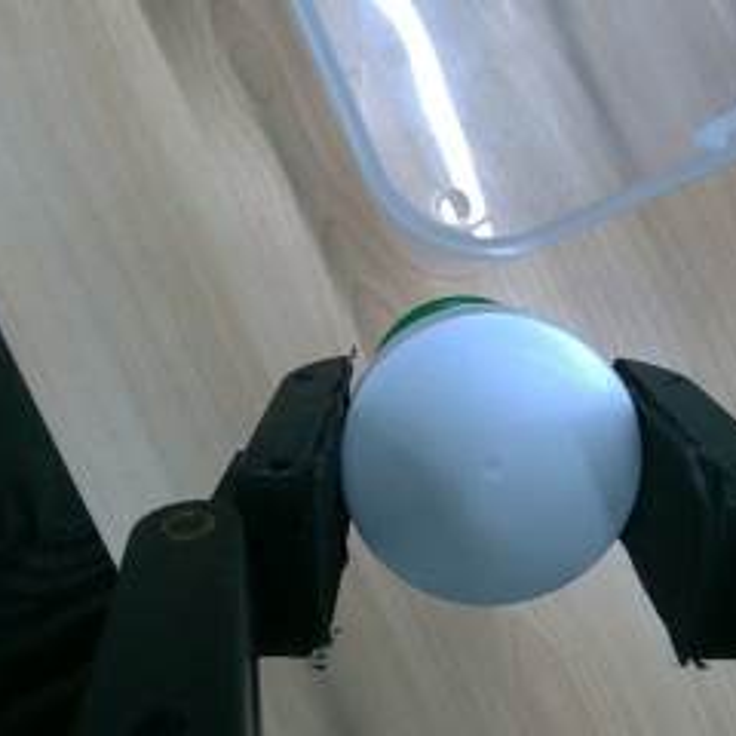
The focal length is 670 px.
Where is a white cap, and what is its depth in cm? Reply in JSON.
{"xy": [492, 427], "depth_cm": 8.2}
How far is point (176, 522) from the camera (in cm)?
6.9
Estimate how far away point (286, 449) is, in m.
0.076
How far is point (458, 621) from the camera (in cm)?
26.7
